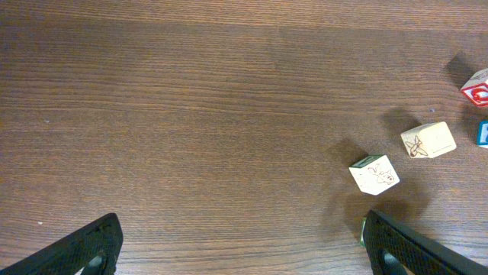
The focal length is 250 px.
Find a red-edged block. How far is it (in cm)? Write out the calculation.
Position in the image: (475, 88)
Edge pixels: (474, 74), (474, 104)
Apparent size = 104 - 74 = 30 px
True size: about 3.4 cm
Distance = focal length * true size / apparent size = 250 * 3.4 / 30 = 28.3 cm
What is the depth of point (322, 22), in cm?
29.5
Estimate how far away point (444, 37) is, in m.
0.297
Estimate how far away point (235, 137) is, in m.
0.279
